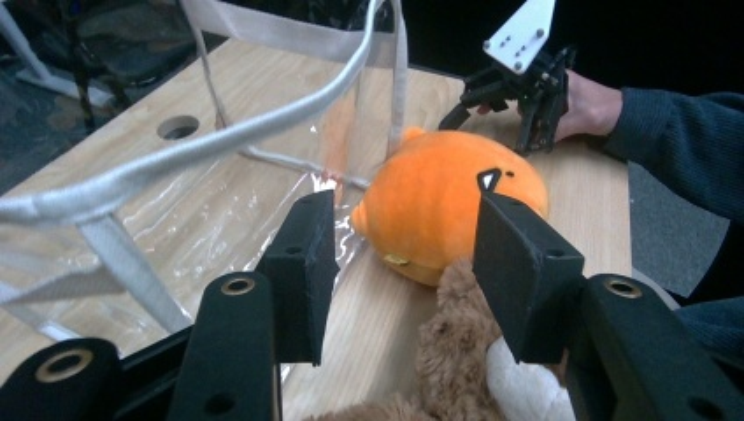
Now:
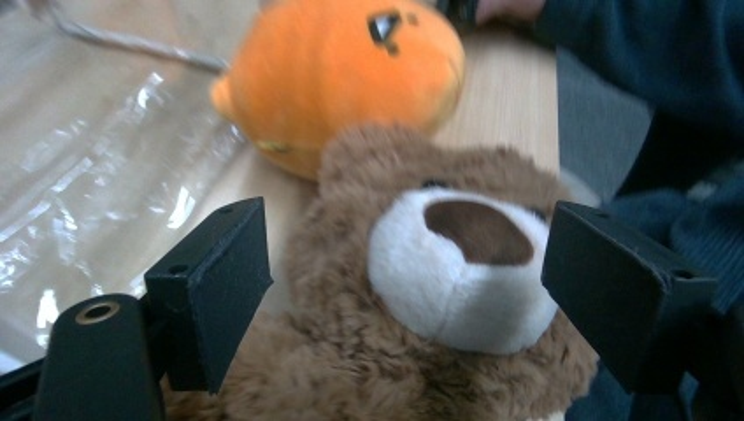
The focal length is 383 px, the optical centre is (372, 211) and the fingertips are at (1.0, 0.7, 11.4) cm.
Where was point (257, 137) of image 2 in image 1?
[385, 253]
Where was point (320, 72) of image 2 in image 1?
[440, 214]
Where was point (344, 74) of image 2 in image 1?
[459, 217]
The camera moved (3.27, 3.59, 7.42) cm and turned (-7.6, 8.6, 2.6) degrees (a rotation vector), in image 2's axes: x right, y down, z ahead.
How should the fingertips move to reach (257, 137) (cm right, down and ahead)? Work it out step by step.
Same point in image 1: (385, 253)
Lens distortion: small
Corrected for the turn = (385, 253) rotated by (7.6, -8.6, -2.6) degrees = (328, 203)
Shift in x = 328 − 257 = 71 px
Pixels from centre = 328 − 372 = -44 px
Depth = (focal length × move right − pixels from centre × move ahead) ÷ shift = (383 × 3.27 − (-44) × 7.42) ÷ 71 = (1252.41 − (-326.48)) ÷ 71 = 1578.89 ÷ 71 = 22.2 cm
Right of the camera = (x − centre x) × depth ÷ focal length = (257 − 372) × 22.2 ÷ 383 = -6.7 cm
Down from the camera = (y − centre y) × depth ÷ focal length = (137 − 211) × 22.2 ÷ 383 = -4.3 cm
From the fingertips = (right, down, depth) − fingertips = (-6.7, -4.3, 22.2) − (1.0, 0.7, 11.4) = (-7.7, -5.0, 10.8) cm
Between the fingers? no
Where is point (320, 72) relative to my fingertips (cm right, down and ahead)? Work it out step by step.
Same point in image 1: (440, 214)
Lens distortion: small
Corrected for the turn = (440, 214) rotated by (7.6, -8.6, -2.6) degrees = (381, 161)
Shift in y = 161 − 72 = 89 px
Pixels from centre = 161 − 211 = -50 px
Depth = (focal length × move down − pixels from centre × move ahead) ÷ shift = (383 × 3.59 − (-50) × 7.42) ÷ 89 = (1374.97 − (-371)) ÷ 89 = 1745.97 ÷ 89 = 19.6 cm
Right of the camera = (x − centre x) × depth ÷ focal length = (320 − 372) × 19.6 ÷ 383 = -2.7 cm
Down from the camera = (y − centre y) × depth ÷ focal length = (72 − 211) × 19.6 ÷ 383 = -7.1 cm
From the fingertips = (right, down, depth) − fingertips = (-2.7, -7.1, 19.6) − (1.0, 0.7, 11.4) = (-3.7, -7.8, 8.2) cm
Between the fingers? no
